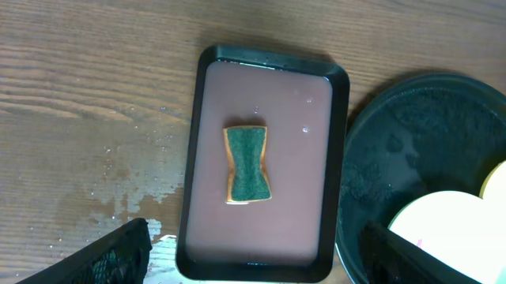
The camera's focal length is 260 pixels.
find the forward offset of the sponge at (248, 188) from the fingertips along the gripper's pointing direction
(A) 1476mm (B) 371mm (C) 186mm (D) 740mm
-> C
Sideways, where's the sponge at (248, 188) compared to the fingertips?
-> left 8mm
